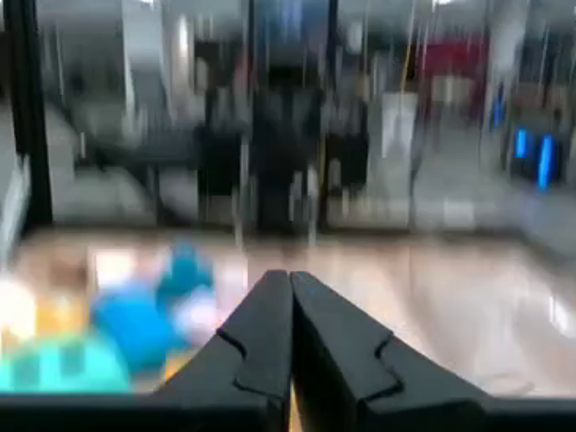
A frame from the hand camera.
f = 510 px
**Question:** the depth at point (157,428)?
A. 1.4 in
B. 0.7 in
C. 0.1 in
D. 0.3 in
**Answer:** A

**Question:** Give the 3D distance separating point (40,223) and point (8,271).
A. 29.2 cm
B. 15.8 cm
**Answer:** B

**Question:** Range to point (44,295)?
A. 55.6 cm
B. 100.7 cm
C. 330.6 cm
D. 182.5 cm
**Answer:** A

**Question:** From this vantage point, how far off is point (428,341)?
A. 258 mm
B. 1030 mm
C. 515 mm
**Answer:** C

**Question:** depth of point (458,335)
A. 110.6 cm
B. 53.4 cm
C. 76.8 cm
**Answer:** B

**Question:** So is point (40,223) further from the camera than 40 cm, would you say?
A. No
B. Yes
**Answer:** B

